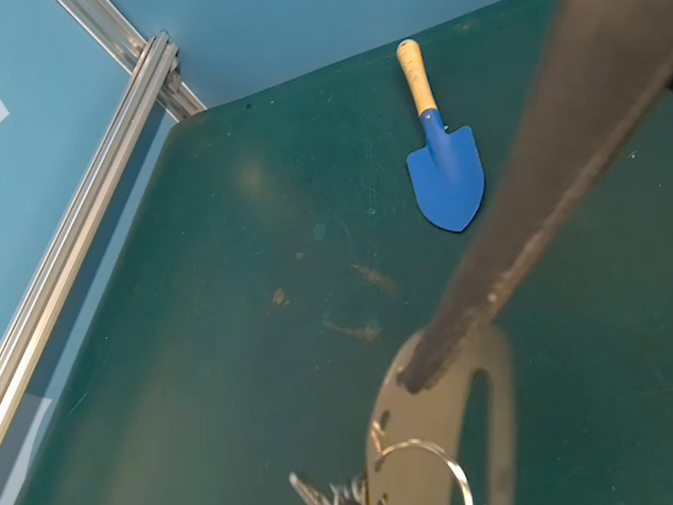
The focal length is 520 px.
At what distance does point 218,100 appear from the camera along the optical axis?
734 mm

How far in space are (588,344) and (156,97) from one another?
0.553 m

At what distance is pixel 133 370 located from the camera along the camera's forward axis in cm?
52.4

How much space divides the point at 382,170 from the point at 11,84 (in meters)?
0.408

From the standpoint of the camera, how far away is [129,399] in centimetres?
50.6

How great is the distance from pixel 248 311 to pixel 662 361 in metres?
0.323

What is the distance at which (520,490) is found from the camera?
30.7 centimetres

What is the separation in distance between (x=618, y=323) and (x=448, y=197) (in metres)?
0.154

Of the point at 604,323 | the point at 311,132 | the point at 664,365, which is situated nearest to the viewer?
the point at 664,365

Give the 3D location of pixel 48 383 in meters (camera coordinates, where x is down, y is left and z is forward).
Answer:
(0.129, 0.308, 0.555)

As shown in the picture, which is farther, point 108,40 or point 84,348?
point 108,40

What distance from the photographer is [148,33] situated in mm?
659

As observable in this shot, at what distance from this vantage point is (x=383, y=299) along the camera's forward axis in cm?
41.8

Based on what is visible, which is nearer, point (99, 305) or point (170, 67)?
point (99, 305)

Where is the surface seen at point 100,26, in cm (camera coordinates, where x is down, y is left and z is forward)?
(-25.8, 29.2, 62.7)

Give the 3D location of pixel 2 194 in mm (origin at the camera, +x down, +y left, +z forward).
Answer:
(-56, 347, 533)

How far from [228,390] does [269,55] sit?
402 mm

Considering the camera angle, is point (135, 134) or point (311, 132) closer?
point (311, 132)

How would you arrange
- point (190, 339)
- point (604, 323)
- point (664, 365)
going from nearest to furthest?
point (664, 365), point (604, 323), point (190, 339)

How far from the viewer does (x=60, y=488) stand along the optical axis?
0.494m

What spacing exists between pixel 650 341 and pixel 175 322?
41.0cm

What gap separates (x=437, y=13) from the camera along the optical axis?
22.57 inches

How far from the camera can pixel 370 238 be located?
0.454 m
